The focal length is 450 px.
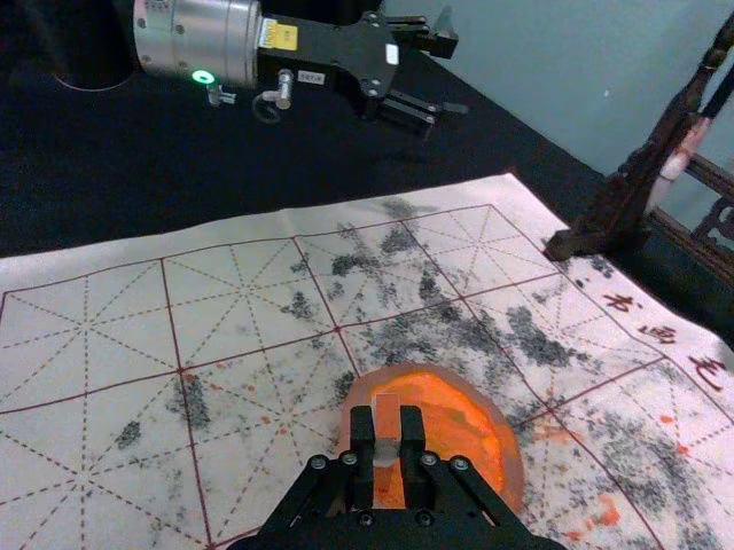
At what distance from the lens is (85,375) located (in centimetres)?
25.3

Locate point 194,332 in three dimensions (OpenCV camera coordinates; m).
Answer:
(-0.106, 0.036, 0.282)

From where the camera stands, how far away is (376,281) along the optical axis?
1.100 ft

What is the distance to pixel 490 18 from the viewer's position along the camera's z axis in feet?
1.990

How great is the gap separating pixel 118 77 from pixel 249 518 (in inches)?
11.49

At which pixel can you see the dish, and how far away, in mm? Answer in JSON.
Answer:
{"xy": [510, 458], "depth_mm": 223}

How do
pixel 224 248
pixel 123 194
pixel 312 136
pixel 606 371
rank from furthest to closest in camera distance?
pixel 312 136 → pixel 123 194 → pixel 224 248 → pixel 606 371

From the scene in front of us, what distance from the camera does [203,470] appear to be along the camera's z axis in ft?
0.728

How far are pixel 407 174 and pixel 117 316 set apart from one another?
0.948 ft

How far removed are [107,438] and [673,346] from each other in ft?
1.157

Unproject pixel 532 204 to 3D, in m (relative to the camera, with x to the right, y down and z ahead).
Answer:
(0.163, -0.068, 0.435)

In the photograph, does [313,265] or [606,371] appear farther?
[313,265]

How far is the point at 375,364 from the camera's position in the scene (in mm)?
280

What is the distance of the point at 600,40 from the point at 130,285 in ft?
1.664

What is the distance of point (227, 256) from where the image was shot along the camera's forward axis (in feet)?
1.099

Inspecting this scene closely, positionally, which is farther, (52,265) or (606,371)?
(52,265)

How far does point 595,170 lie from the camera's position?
1.637ft

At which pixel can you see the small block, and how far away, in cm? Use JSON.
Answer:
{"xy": [388, 419], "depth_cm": 14.7}

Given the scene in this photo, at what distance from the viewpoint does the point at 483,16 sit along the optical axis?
0.617m
